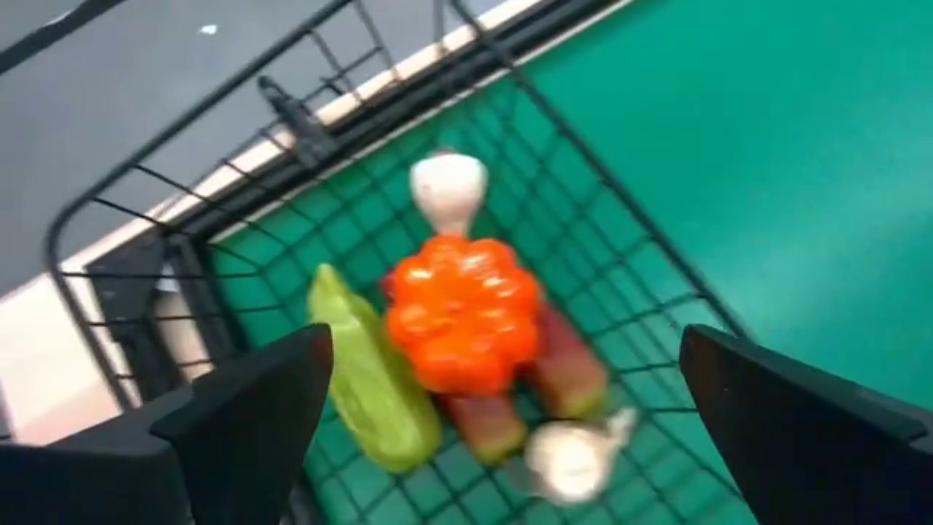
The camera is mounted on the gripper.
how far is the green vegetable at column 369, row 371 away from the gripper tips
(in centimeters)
17.5 cm.

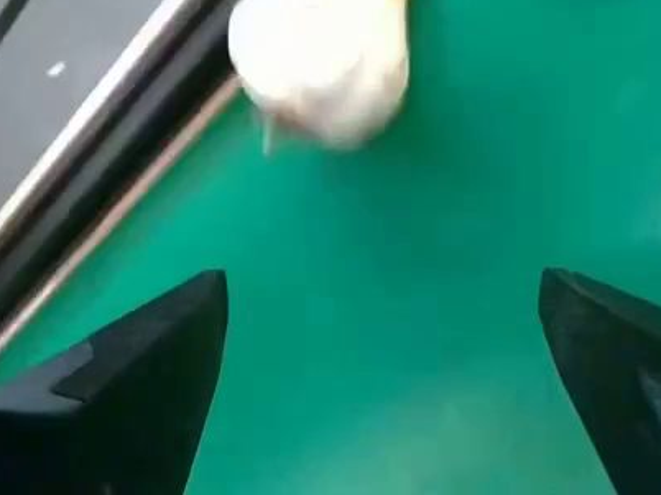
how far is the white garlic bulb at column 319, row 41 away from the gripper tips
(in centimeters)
6.1 cm.

